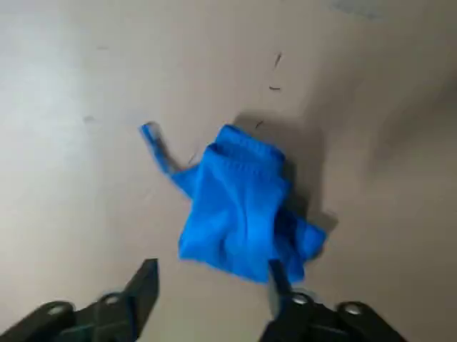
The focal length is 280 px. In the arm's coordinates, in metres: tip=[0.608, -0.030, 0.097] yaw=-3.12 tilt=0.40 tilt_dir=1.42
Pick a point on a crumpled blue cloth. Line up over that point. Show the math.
Crumpled blue cloth: at (243, 210)
Where the gripper would land: (223, 207)
Gap right in the image ≈ 0.015 m
Gap up in the image ≈ 0.002 m
Image right, in the arm's axes = (cos(yaw), sin(yaw)) = (cos(-3.12), sin(-3.12)) = (-1.000, -0.022)
Image up, in the arm's axes = (-sin(yaw), cos(yaw)) = (0.022, -1.000)
Move = gap right · image right + gap up · image up = 0.015 · (-1.000, -0.022) + 0.002 · (0.022, -1.000) = (-0.015, -0.002) m
New position = tip + move = (0.608, -0.030) + (-0.015, -0.002) = (0.593, -0.032) m
Length of the move = √((-0.015)² + (-0.002)²) = 0.015 m
Already lined up (within 0.02 m)? 0.015 < 0.02, so yes
